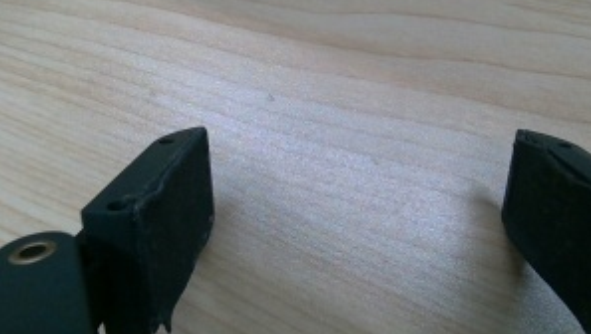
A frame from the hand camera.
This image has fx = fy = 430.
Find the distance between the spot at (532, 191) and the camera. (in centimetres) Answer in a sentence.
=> Seen from the camera, the spot at (532, 191) lies at a depth of 8.1 centimetres.
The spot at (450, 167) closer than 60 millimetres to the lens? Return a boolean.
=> false
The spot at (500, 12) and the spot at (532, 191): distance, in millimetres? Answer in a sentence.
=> Measured in 3D, the distance from the spot at (500, 12) to the spot at (532, 191) is 75 millimetres.
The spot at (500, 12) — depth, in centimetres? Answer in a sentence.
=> Relative to the camera, the spot at (500, 12) sits at a depth of 13.0 centimetres.
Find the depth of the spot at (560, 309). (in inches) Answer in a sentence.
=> The estimated depth of the spot at (560, 309) from the camera is 3.6 inches.
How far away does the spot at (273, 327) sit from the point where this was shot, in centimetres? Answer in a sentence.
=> The spot at (273, 327) is at a depth of 9.5 centimetres.
